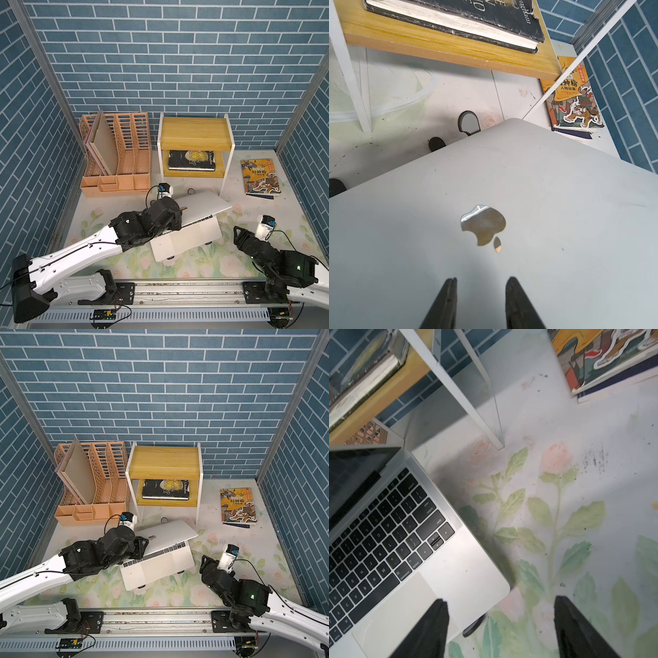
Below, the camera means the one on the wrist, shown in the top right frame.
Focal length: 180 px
Depth-wise, of the lid at pixel column 565, row 213 and the point at column 549, row 150, the nearer is the lid at pixel column 565, row 213.
The point at column 414, row 35 has a depth from the camera of 19.9 centimetres.
From the lens, the point at column 484, row 78 is about 45.6 centimetres away.
From the lens, the point at column 565, row 194 is about 17.8 centimetres away.
The point at column 397, row 222 is at a depth of 14.4 centimetres.
From where the picture was taken, the point at column 501, row 177 is about 18.7 centimetres away.
distance from the point at column 501, row 177 to the point at column 549, row 150 is roughly 8.4 centimetres
In the real scene, the point at column 484, row 78 and the lid at pixel column 565, row 213 are separated by 38.6 centimetres, point to point.
